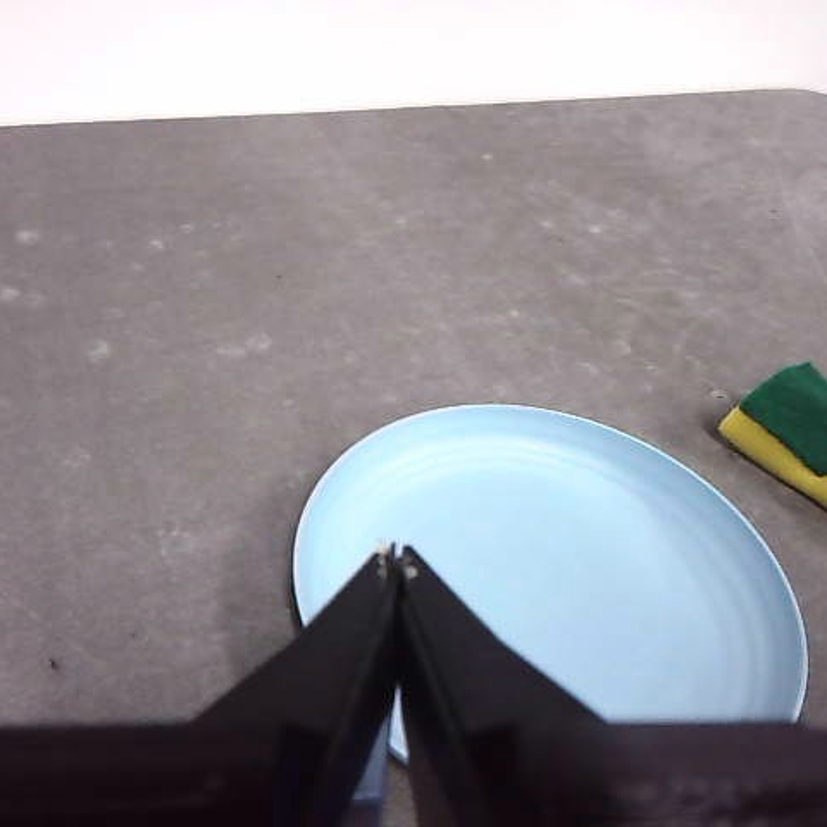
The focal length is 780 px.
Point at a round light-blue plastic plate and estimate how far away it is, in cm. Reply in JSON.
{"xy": [586, 547], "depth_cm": 35.1}
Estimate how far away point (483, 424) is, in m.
0.385
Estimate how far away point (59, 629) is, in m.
0.294
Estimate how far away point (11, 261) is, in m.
0.489
